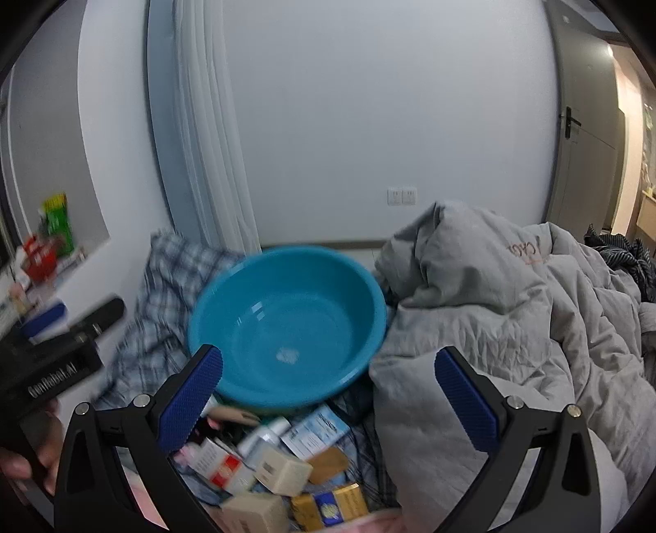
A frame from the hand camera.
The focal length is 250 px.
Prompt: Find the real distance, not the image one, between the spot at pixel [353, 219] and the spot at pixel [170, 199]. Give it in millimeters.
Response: about 1014 mm

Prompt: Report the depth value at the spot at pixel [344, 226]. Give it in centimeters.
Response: about 149.8 cm

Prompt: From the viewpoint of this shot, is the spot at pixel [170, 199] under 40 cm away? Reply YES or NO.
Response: NO

